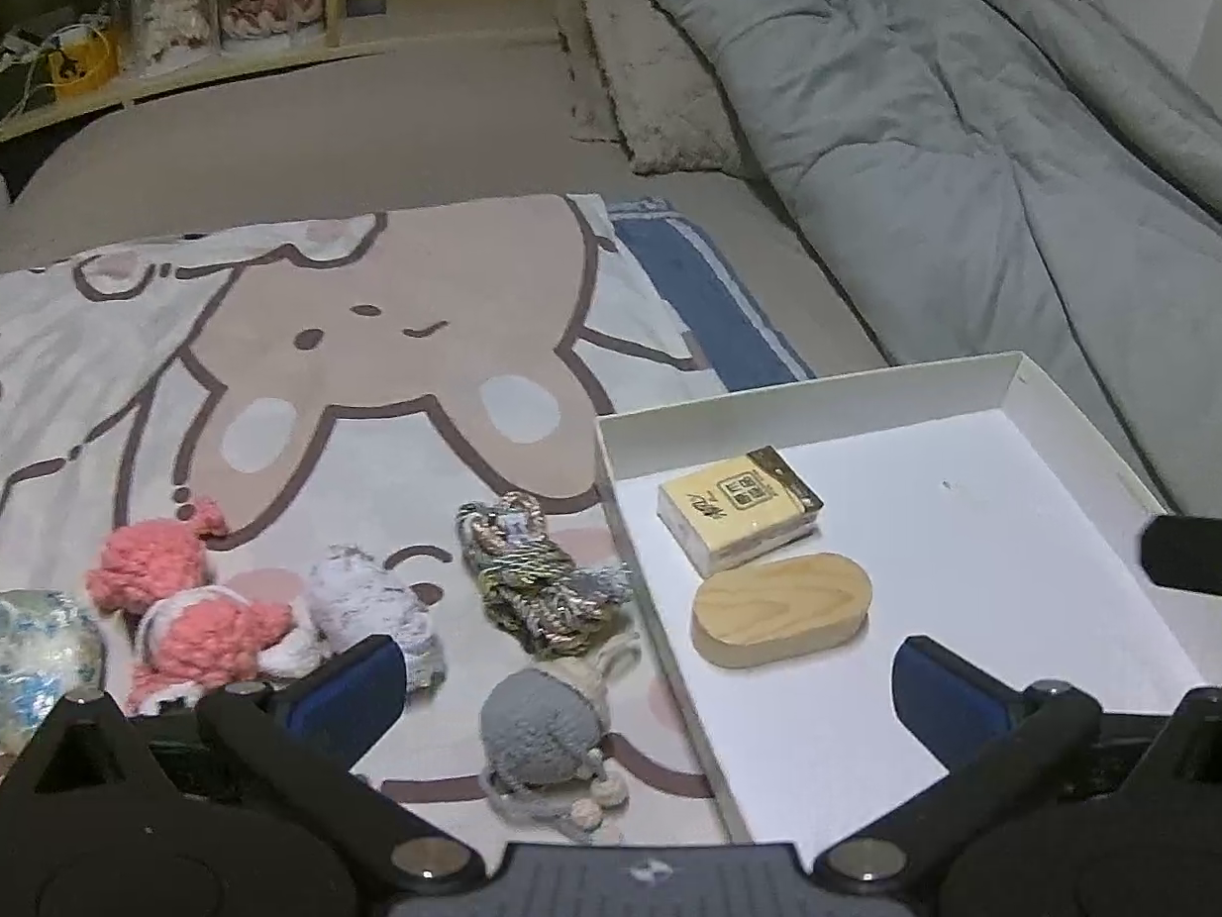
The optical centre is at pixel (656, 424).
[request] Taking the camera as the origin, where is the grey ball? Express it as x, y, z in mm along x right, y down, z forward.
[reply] (-44, 99, 280)
